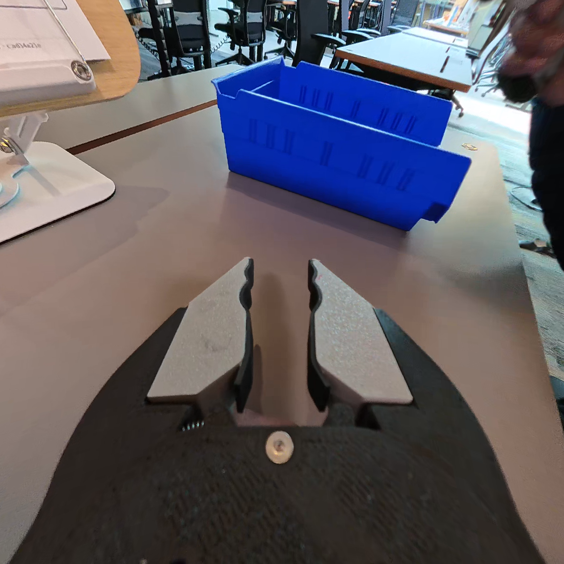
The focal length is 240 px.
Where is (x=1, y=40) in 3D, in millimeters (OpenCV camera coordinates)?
(-183, -157, 154)

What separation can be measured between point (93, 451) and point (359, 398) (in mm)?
64

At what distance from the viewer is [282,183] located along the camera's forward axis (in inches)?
12.81

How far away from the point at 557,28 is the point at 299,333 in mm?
309

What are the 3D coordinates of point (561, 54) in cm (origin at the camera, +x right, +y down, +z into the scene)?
(23.2, -18.9, 19.7)

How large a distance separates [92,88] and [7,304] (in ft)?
0.596

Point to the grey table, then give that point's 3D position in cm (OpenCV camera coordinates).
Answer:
(152, 244), at (-13.0, -3.8, 23.9)

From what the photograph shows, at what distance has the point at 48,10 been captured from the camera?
0.170 m

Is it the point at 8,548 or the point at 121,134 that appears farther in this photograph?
the point at 121,134

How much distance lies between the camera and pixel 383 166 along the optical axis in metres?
0.256

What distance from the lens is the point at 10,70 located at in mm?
150

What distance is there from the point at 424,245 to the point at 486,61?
570.0 centimetres

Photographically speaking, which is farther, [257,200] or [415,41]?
[415,41]

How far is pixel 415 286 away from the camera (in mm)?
253

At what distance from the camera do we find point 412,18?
13.747 ft

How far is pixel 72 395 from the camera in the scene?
15.2cm

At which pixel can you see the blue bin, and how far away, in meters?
(335, 158), 0.271 meters

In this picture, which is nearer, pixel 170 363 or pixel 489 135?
pixel 170 363

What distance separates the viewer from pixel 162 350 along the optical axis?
7.5 cm
